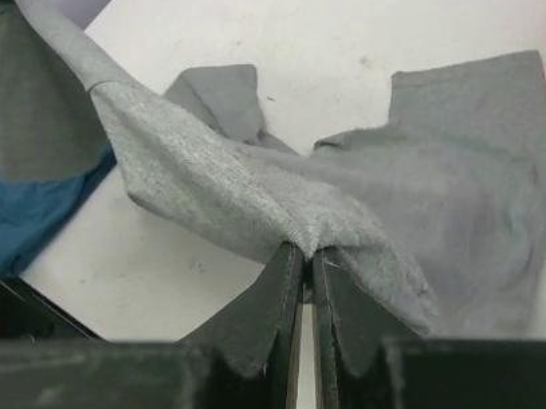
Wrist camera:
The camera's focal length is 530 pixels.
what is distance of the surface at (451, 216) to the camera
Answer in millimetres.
Approx. 520 millimetres

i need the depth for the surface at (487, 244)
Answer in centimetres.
Approx. 49.9 centimetres

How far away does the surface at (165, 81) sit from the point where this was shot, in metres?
Approx. 0.753 metres

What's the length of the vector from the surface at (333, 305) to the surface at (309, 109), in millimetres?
Approx. 568 millimetres

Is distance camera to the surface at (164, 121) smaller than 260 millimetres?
Yes

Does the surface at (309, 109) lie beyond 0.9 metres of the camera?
No

